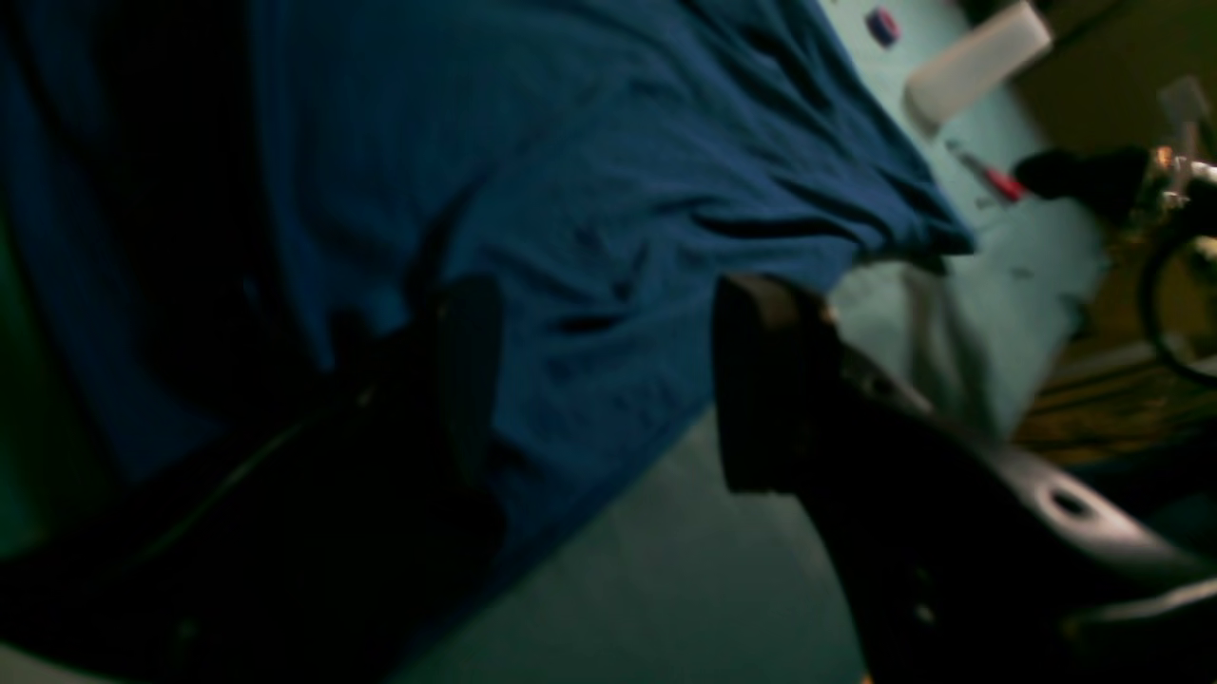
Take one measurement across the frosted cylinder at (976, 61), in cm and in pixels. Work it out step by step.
True size ≈ 6.8 cm
Endpoints: (961, 39), (994, 86)
Size in pixels = √((994 − 961)² + (86 − 39)²) = 57 px
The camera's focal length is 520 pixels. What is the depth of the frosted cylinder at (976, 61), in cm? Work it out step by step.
Distance = focal length × true size ÷ size in pixels = 520 × 6.8 ÷ 57 = 62.0 cm
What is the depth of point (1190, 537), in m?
0.670
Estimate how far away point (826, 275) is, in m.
0.362
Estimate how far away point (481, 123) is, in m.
0.239
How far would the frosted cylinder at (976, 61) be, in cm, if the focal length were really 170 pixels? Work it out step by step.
Distance = focal length × true size ÷ size in pixels = 170 × 6.8 ÷ 57 = 20.3 cm
